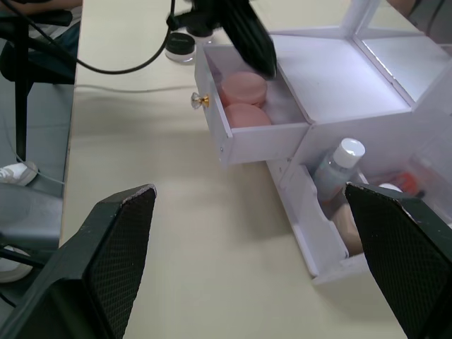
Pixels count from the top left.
Q1. From end to end, how long is the cap at pixel (350, 151) in centimeters?
A1. roughly 2.9 centimeters

Q2. How wide does the hand have to open to take the cap at pixel (350, 151) in centimeters?
A2. roughly 2.1 centimeters

